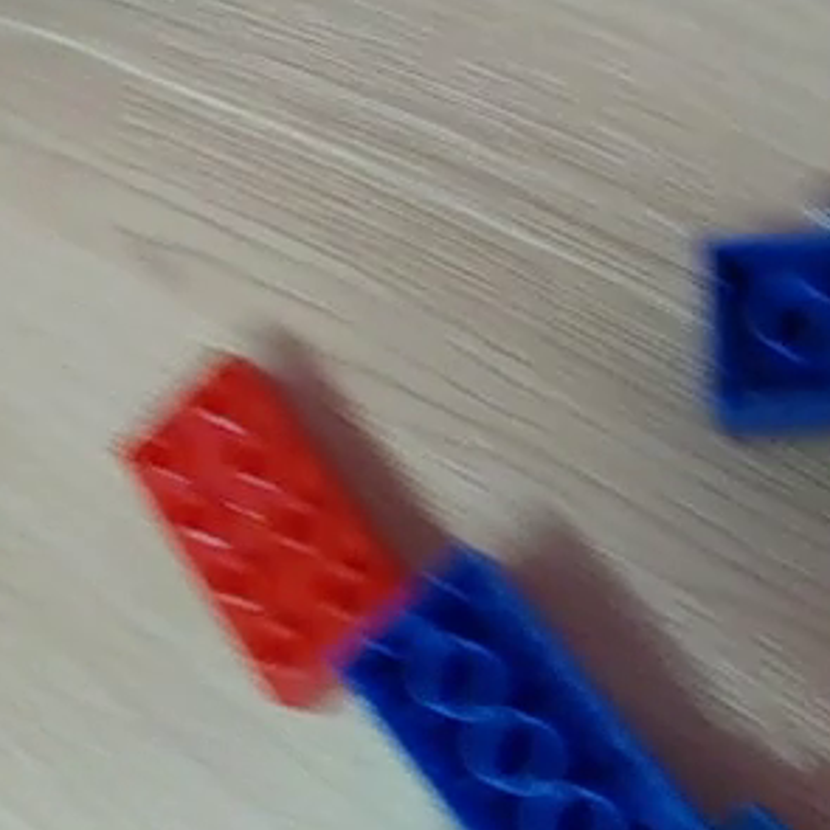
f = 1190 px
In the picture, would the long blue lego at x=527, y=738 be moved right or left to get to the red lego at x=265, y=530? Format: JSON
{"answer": "left"}

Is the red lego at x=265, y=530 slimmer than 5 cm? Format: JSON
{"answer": true}

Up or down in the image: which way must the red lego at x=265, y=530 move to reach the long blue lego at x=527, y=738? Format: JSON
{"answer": "down"}

